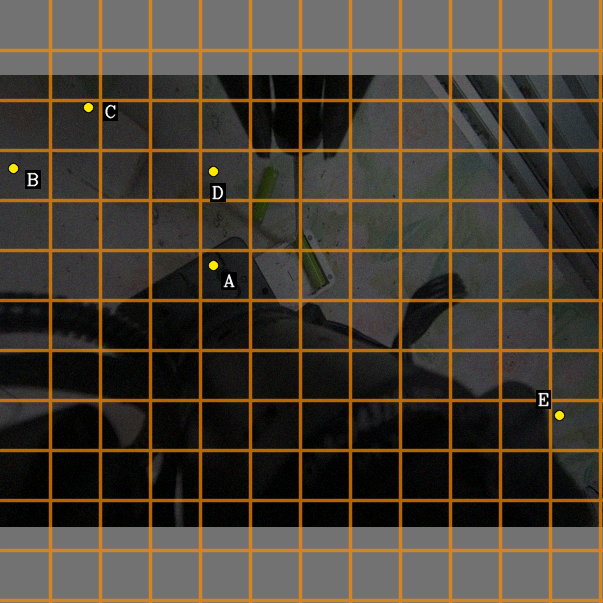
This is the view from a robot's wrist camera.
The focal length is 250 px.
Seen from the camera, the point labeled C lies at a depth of 17.8 cm.
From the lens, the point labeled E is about 34.8 cm away.
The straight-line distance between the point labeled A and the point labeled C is 17.3 cm.
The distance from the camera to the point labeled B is 18.7 cm.
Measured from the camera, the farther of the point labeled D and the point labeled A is the point labeled D.
